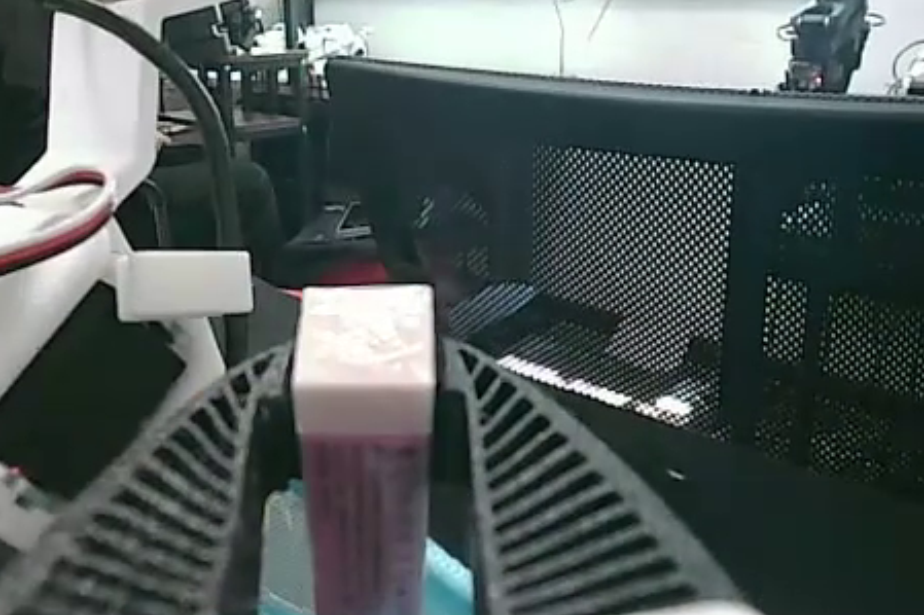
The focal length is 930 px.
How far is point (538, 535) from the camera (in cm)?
8.9
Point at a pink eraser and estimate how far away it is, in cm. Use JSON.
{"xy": [373, 537], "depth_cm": 12.3}
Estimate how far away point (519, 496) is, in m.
0.094
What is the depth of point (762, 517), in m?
0.424
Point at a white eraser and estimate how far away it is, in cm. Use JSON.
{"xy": [381, 402], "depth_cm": 11.2}
